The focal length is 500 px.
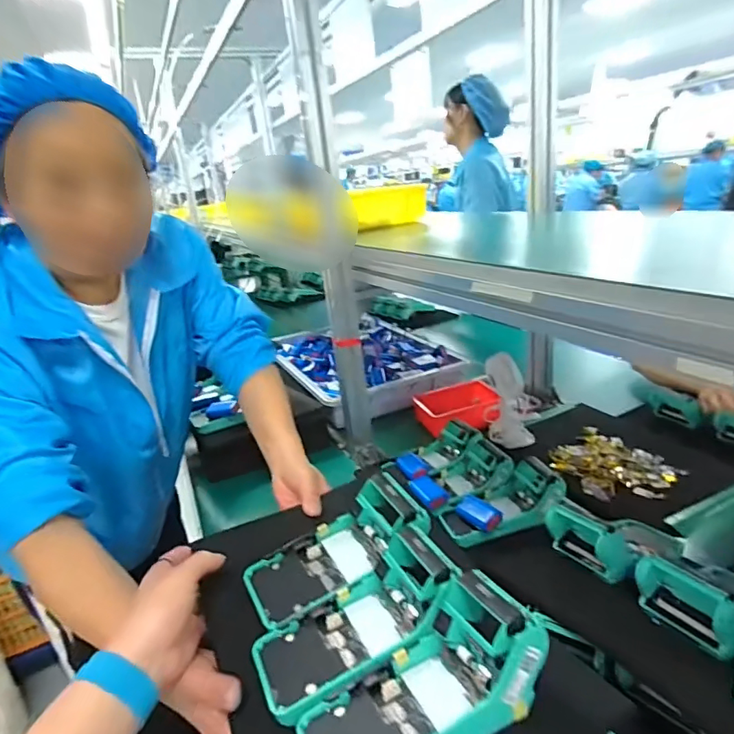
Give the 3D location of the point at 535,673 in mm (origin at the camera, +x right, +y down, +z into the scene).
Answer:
(112, 205, 333)

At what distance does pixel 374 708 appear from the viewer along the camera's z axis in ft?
1.144

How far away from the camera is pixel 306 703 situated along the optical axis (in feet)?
1.184

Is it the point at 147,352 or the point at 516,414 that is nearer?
the point at 147,352

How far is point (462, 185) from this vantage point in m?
1.832

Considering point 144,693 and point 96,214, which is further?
point 96,214

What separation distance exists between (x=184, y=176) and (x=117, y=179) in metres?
2.292

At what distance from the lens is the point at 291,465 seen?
0.627 m

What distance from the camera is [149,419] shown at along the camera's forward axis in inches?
29.06

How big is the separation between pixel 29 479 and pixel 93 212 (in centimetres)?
30.3

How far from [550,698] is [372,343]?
107.0 cm

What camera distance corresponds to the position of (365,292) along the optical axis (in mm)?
864

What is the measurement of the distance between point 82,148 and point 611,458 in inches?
34.15

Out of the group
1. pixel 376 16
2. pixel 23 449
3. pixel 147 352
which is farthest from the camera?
pixel 376 16

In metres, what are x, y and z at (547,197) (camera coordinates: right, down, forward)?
(0.354, -0.332, 0.980)

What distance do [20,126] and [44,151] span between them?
0.029 metres

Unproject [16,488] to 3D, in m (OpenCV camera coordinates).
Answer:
(-0.379, 0.132, 0.541)

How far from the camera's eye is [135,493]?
777mm

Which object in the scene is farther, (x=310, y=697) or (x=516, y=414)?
(x=516, y=414)

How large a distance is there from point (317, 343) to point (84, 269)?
0.930m

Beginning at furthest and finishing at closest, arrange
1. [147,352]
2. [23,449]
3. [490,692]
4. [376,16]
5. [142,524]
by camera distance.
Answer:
[376,16] > [142,524] > [147,352] > [23,449] > [490,692]

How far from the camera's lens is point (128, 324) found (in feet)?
2.308

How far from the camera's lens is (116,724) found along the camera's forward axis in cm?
32.8
